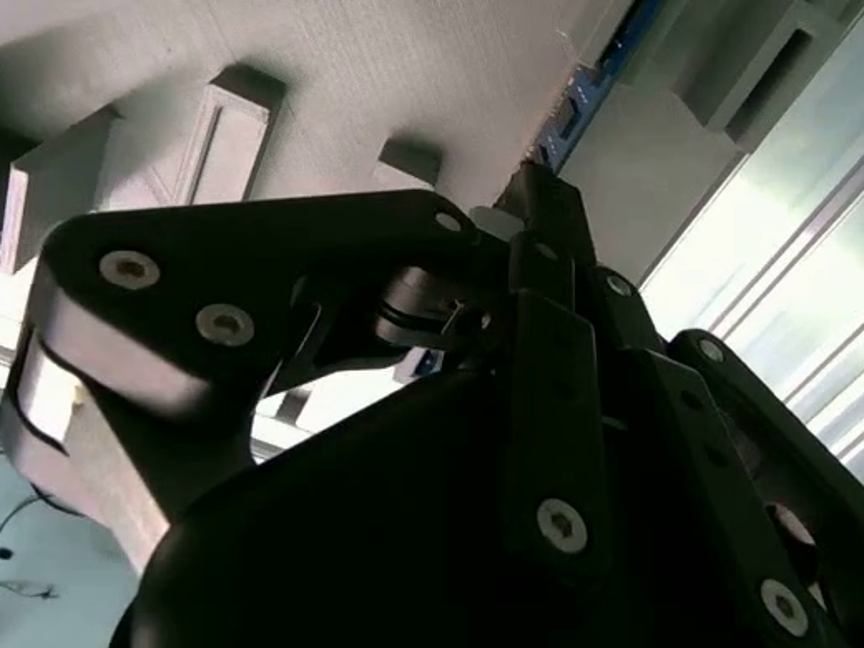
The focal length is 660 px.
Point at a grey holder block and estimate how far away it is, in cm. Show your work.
Location: (241, 98)
Edge pixels: (194, 129), (261, 153)
Size in pixels = sqrt((261 - 194)^2 + (153 - 129)^2) = 71 px
Real size ≈ 1.8 cm
Depth = focal length * real size / size in pixels = 660 * 1.8 / 71 = 16.7 cm
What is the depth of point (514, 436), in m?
0.074
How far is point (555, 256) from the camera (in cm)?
12.5
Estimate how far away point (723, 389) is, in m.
0.116
